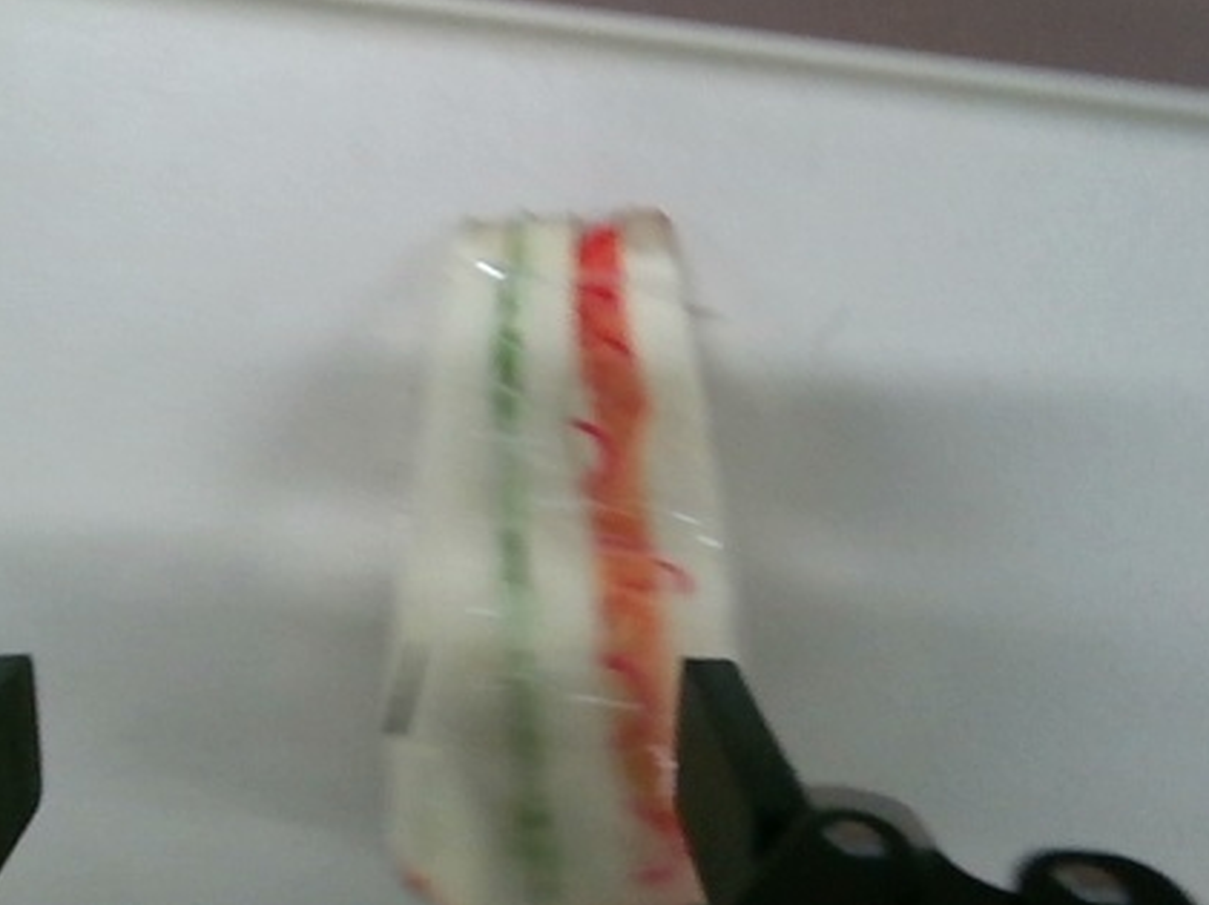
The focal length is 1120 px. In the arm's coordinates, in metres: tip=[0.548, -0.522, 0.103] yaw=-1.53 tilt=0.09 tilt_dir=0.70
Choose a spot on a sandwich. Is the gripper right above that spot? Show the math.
Sandwich: pixel (564, 596)
Going straight down, the gripper lands at: (410, 539)
Gap right in the picture: about 0.031 m
Gap up in the picture: about -0.007 m
Picture right, in the arm's axes = (cos(yaw), sin(yaw)) = (cos(-1.53), sin(-1.53)) = (0.041, -0.999)
Picture up, in the arm's axes = (-sin(yaw), cos(yaw)) = (0.999, 0.041)
Move = gap right * picture right + gap up * picture up = 0.031 * (0.041, -0.999) + (-0.007) * (0.999, 0.041) = (-0.006, -0.031) m
New position = tip + move = (0.548, -0.522) + (-0.006, -0.031) = (0.542, -0.553) m
Distance to move = sqrt((-0.006)^2 + (-0.031)^2) = 0.032 m
Lined up (within 0.02 m)? 0.032 >= 0.02, so no
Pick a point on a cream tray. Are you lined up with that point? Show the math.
Cream tray: pixel (73, 277)
Going straight down, the gripper lands at: (410, 539)
Gap right in the picture: about -0.078 m
Gap up in the picture: about 0.054 m
Picture right, in the arm's axes = (cos(yaw), sin(yaw)) = (cos(-1.53), sin(-1.53)) = (0.041, -0.999)
Picture up, in the arm's axes = (-sin(yaw), cos(yaw)) = (0.999, 0.041)
Move = gap right * picture right + gap up * picture up = -0.078 * (0.041, -0.999) + 0.054 * (0.999, 0.041) = (0.051, 0.080) m
New position = tip + move = (0.548, -0.522) + (0.051, 0.080) = (0.599, -0.442) m
Distance to move = sqrt(0.051^2 + 0.080^2) = 0.095 m
Lined up (within 0.02 m)? 0.095 >= 0.02, so no
